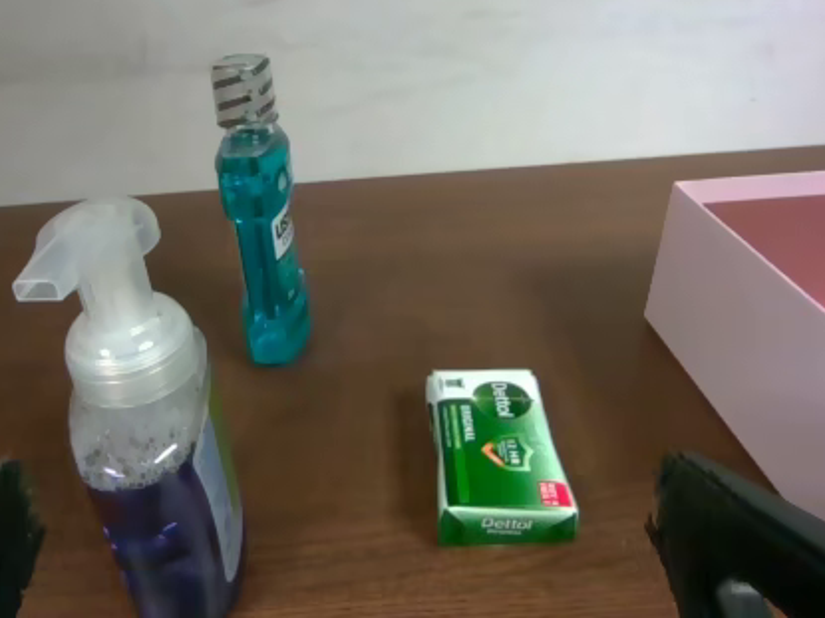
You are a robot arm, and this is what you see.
**Question:** Estimate depth: the bottle located at <148, 432>.
**Answer:** 192 millimeters

**Question:** How far does the green Dettol soap pack lie from the point of view of this shot?
**Answer:** 264 millimeters

**Question:** Measure the width of the green Dettol soap pack from the image.
**Answer:** 50 millimeters

